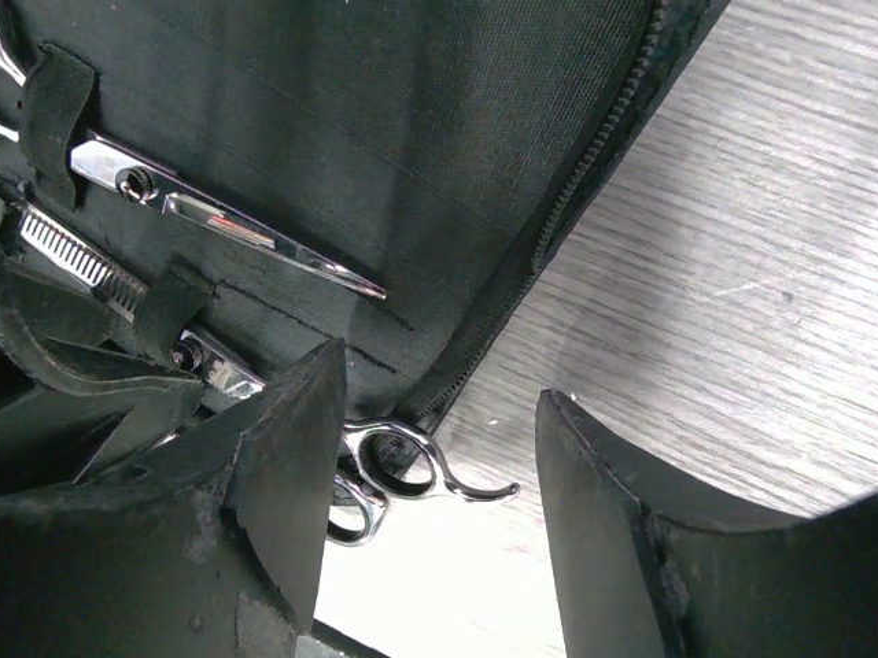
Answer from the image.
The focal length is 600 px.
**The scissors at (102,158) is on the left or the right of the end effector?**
left

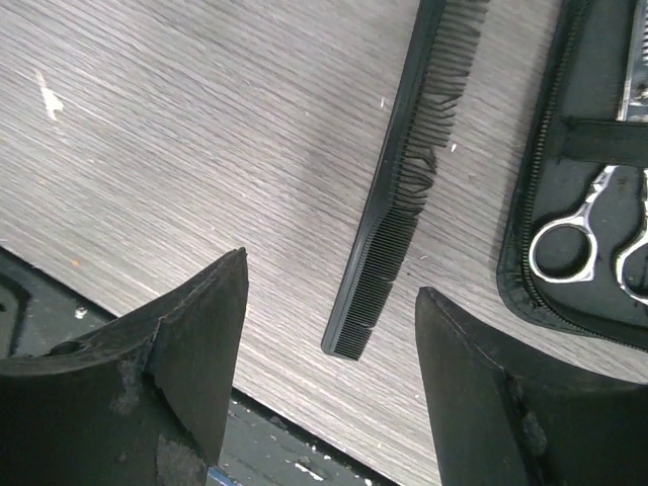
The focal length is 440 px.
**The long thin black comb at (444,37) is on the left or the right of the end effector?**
right

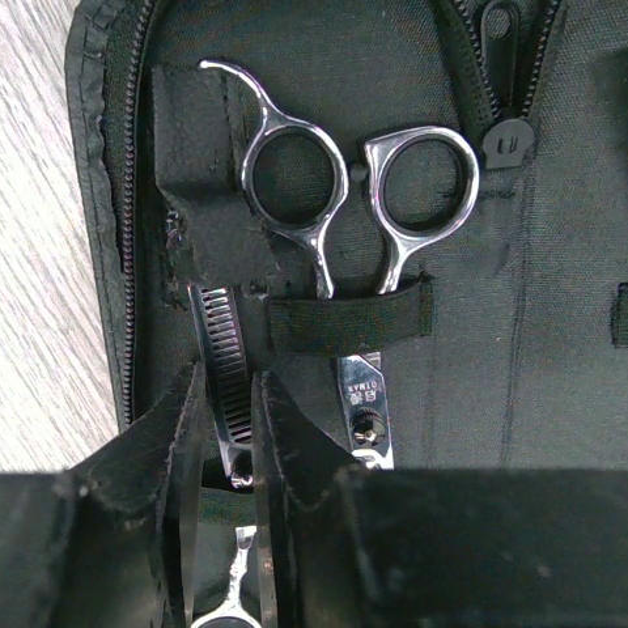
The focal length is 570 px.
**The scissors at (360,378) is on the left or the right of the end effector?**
right

